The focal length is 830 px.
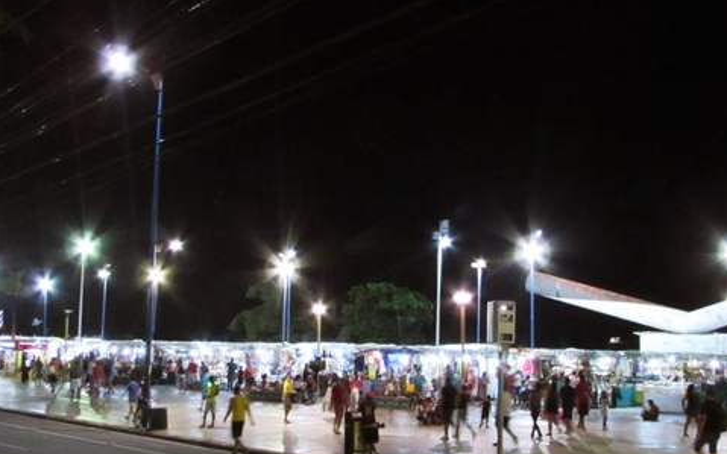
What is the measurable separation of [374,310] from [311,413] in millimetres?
33364

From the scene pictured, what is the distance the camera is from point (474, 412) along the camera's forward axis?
33.2 m

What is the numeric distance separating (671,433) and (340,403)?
1019 centimetres

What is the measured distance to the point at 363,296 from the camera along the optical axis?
214 ft

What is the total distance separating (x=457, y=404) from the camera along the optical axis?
74.5 feet

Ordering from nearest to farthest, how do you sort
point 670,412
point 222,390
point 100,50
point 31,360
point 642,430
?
point 100,50
point 642,430
point 670,412
point 222,390
point 31,360

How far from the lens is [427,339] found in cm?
6969

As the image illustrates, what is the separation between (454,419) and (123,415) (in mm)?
12413

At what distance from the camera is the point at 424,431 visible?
25047 mm

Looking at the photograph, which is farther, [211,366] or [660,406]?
[211,366]

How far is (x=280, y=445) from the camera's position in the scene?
20.9 metres

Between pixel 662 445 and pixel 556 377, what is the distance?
3.84 m

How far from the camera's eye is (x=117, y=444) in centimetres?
2097

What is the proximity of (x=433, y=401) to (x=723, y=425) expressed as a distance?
534 inches

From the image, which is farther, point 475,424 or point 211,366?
point 211,366

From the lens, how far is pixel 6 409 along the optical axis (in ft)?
99.8

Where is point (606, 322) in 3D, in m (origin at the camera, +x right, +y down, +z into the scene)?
(17.95, 7.08, 60.42)

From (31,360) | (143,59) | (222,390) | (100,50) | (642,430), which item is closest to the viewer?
(100,50)

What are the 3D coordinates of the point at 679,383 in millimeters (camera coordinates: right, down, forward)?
(13706, 6788, 35288)

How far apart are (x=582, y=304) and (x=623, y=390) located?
12.3 m

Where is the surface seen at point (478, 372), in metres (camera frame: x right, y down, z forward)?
(5.07, 6.40, 35.90)

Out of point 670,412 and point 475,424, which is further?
point 670,412

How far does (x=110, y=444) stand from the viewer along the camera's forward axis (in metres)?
20.8
